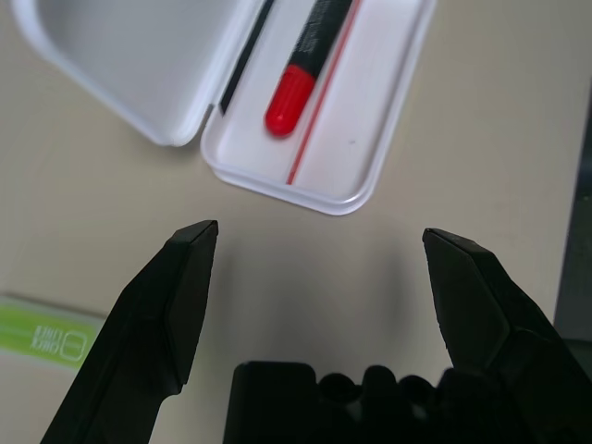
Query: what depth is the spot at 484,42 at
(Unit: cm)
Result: 19.8 centimeters
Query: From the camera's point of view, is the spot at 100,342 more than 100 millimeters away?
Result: no
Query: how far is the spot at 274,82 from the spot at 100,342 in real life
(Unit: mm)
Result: 165 millimeters
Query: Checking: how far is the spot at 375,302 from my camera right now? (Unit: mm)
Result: 167 millimeters
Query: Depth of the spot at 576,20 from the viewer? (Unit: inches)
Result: 7.7 inches
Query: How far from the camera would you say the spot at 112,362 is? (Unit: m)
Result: 0.067 meters
